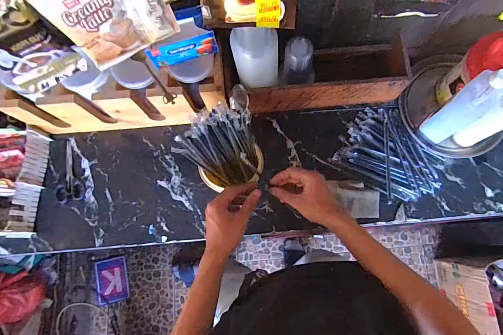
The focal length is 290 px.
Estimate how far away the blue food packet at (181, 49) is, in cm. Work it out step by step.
Opposite edges: (148, 58), (215, 40)
Real size across the line of sight ~ 13.6 cm
Apparent size = sqrt((215 - 148)**2 + (58 - 40)**2) = 69 px
Depth = focal length * real size / apparent size = 290 * 13.6 / 69 = 57.2 cm
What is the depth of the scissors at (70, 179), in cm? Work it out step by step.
Opposite edges: (69, 138), (68, 202)
Real size across the line of sight ~ 15.5 cm
Apparent size = sqrt((69 - 68)**2 + (202 - 138)**2) = 64 px
Depth = focal length * real size / apparent size = 290 * 15.5 / 64 = 70.2 cm
